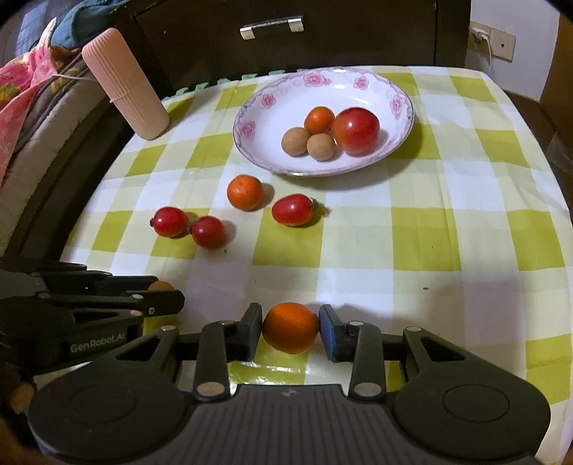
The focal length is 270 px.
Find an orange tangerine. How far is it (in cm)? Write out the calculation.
Position in the image: (290, 332)
Endpoints: (282, 352), (299, 303)
Size in pixels = √((299 - 282)² + (352 - 303)²) = 52 px
Actual size ≈ 2.7 cm
Depth = focal length · actual size / size in pixels = 270 · 2.7 / 52 = 14.0 cm
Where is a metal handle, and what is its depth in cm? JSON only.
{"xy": [271, 26], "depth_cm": 26.8}
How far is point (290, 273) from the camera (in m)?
0.21
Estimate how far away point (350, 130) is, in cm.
20.7
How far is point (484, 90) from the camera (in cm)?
23.7
